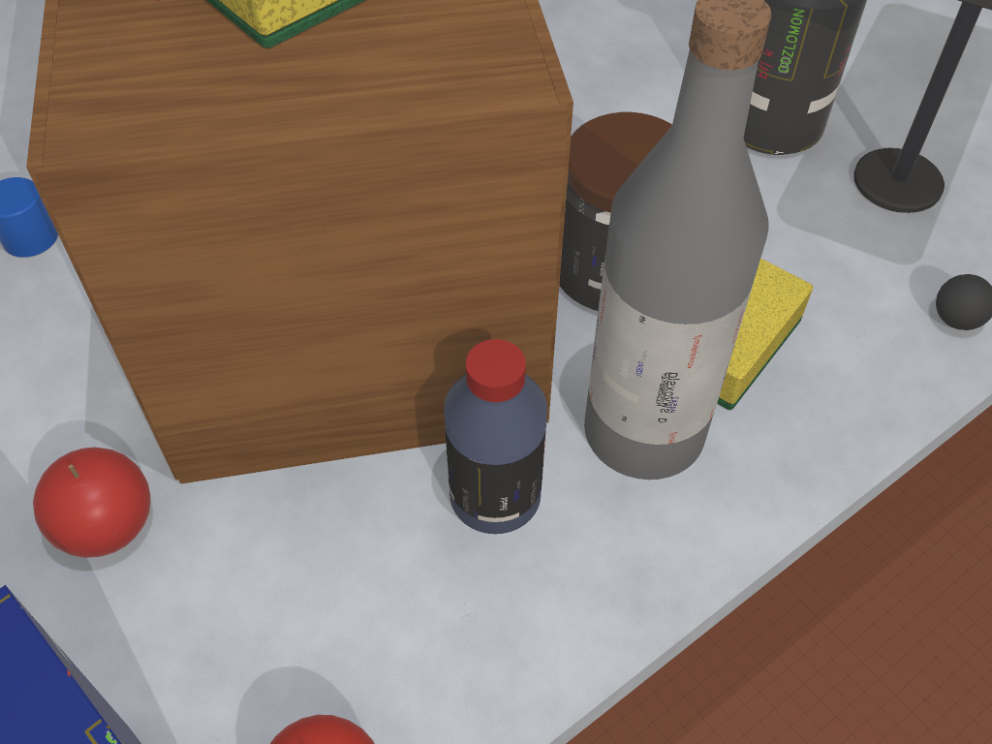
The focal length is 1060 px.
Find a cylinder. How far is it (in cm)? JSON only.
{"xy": [24, 219], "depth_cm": 71.9}
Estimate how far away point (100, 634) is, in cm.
58.0
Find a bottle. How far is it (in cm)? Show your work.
Position in the image: (681, 260)
Edges: (609, 227), (763, 247)
Apparent span = sqrt((763 - 609)^2 + (247 - 227)^2) = 155 px
True span ≈ 7.3 cm
Depth = focal length * true span / apparent span = 1060 * 7.3 / 155 = 49.9 cm
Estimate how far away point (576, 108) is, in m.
0.841
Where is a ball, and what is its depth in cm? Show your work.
Position in the image: (965, 301)
Edges: (963, 274), (963, 329)
Apparent span = 329 - 274 = 55 px
True span ≈ 3.6 cm
Depth = focal length * true span / apparent span = 1060 * 3.6 / 55 = 69.4 cm
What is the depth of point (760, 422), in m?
0.664
